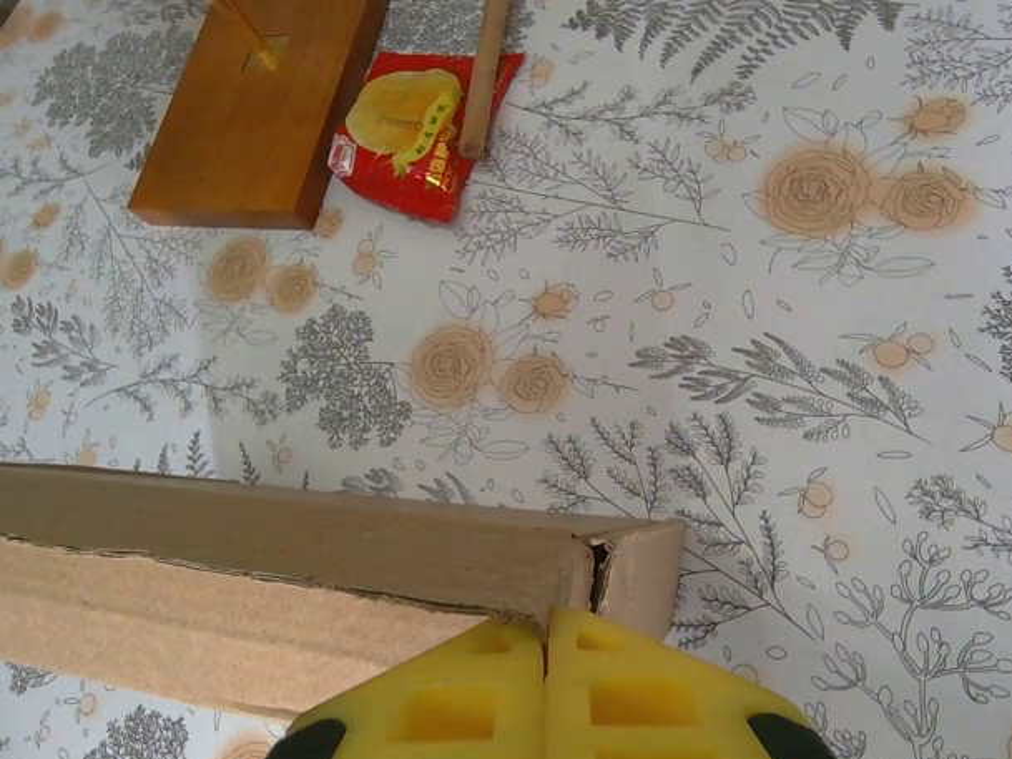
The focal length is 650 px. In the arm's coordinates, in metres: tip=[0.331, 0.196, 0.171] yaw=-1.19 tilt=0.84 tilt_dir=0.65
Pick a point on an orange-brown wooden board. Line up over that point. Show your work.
Orange-brown wooden board: pixel (258, 108)
Going straight down, the gripper lands at: (666, 643)
Offset right in the image ≈ -0.199 m
Offset up in the image ≈ 0.283 m
Image right, in the arm's axes = (cos(yaw), sin(yaw)) = (cos(-1.19), sin(-1.19)) = (0.372, -0.928)
Image up, in the arm's axes = (-sin(yaw), cos(yaw)) = (0.928, 0.372)
Move = offset right × image right + offset up × image up = -0.199 × (0.372, -0.928) + 0.283 × (0.928, 0.372) = (0.189, 0.290) m
Target = tip + move = (0.331, 0.196) + (0.189, 0.290) = (0.520, 0.486) m
Length of the move = √(0.189² + 0.290²) = 0.346 m
Lined up before moving (within 0.02 m)? 0.346 ≥ 0.02, so no
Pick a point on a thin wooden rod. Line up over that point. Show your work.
Thin wooden rod: pixel (486, 75)
Going straight down, the gripper lands at: (666, 643)
Offset right in the image ≈ -0.062 m
Offset up in the image ≈ 0.263 m
Image right, in the arm's axes = (cos(yaw), sin(yaw)) = (cos(-1.19), sin(-1.19)) = (0.372, -0.928)
Image up, in the arm's axes = (-sin(yaw), cos(yaw)) = (0.928, 0.372)
Move = offset right × image right + offset up × image up = -0.062 × (0.372, -0.928) + 0.263 × (0.928, 0.372) = (0.221, 0.155) m
Target = tip + move = (0.331, 0.196) + (0.221, 0.155) = (0.552, 0.351) m
Length of the move = √(0.221² + 0.155²) = 0.270 m
Lined up before moving (within 0.02 m)? 0.270 ≥ 0.02, so no
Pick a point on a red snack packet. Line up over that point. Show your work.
Red snack packet: pixel (407, 133)
Going straight down, the gripper lands at: (666, 643)
Offset right in the image ≈ -0.102 m
Offset up in the image ≈ 0.237 m
Image right, in the arm's axes = (cos(yaw), sin(yaw)) = (cos(-1.19), sin(-1.19)) = (0.372, -0.928)
Image up, in the arm's axes = (-sin(yaw), cos(yaw)) = (0.928, 0.372)
Move = offset right × image right + offset up × image up = -0.102 × (0.372, -0.928) + 0.237 × (0.928, 0.372) = (0.182, 0.183) m
Target = tip + move = (0.331, 0.196) + (0.182, 0.183) = (0.513, 0.379) m
Length of the move = √(0.182² + 0.183²) = 0.258 m
Lined up before moving (within 0.02 m)? 0.258 ≥ 0.02, so no
